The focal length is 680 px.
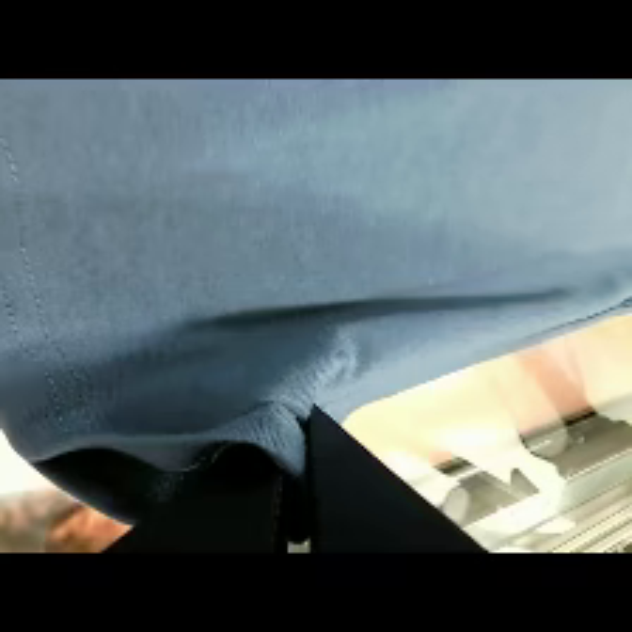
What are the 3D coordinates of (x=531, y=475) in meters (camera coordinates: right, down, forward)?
(0.158, 0.099, 0.452)

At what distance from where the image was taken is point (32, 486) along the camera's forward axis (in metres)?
0.239

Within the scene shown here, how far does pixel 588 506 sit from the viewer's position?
52.8 centimetres

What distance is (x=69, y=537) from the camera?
261 mm

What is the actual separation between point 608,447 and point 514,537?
107mm

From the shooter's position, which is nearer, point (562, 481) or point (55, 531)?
point (55, 531)

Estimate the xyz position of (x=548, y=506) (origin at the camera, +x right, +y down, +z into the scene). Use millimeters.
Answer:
(178, 126, 473)

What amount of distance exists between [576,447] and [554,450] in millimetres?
32

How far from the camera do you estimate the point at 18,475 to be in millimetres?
234

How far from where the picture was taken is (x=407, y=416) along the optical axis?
344 millimetres

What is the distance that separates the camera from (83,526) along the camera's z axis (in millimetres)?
262

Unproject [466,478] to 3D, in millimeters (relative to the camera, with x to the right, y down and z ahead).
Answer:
(105, 92, 411)

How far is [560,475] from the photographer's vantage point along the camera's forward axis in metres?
0.467

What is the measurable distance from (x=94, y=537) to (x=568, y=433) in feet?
1.116

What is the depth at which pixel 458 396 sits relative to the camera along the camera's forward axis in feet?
1.186

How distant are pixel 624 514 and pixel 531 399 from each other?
256 mm

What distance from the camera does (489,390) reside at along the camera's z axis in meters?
0.378

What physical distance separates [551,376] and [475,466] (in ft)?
0.236

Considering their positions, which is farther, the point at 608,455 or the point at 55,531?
the point at 608,455
